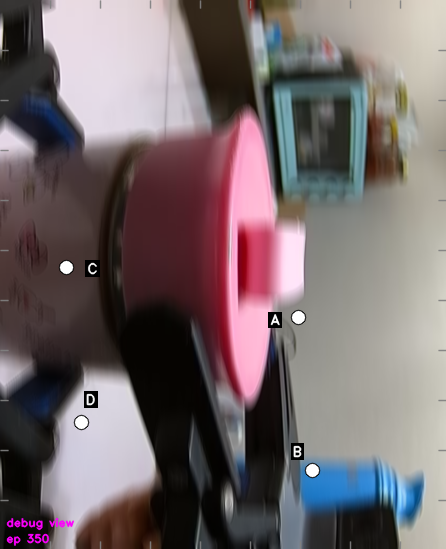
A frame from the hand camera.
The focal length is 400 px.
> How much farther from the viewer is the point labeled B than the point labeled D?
about 21.0 cm
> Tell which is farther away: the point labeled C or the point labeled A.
the point labeled A
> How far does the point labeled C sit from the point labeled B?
about 49.5 cm
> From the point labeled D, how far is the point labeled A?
about 93.2 cm
